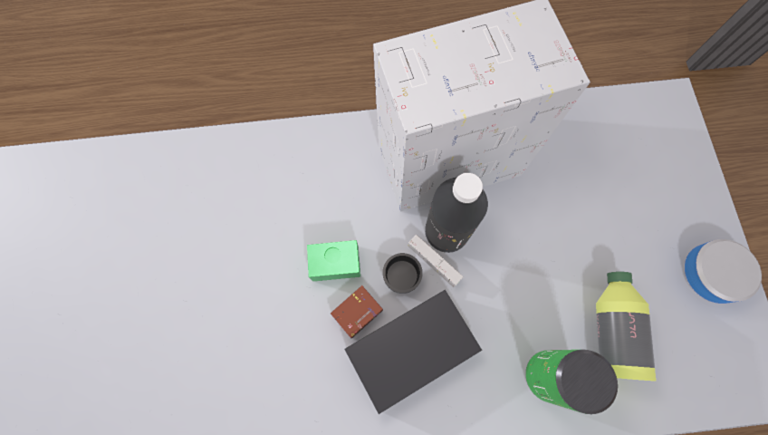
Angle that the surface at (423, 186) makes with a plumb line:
0 degrees
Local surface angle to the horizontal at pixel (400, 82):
0 degrees
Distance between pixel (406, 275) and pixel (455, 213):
6.3 inches
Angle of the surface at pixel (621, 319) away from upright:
61 degrees
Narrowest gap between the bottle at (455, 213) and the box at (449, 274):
0.3 inches
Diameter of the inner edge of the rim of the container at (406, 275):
1.9 inches
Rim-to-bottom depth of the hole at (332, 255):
0.2 inches
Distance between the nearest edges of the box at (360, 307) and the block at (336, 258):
0.6 inches
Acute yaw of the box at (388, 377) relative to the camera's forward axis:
62 degrees
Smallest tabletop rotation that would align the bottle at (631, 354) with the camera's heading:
6 degrees
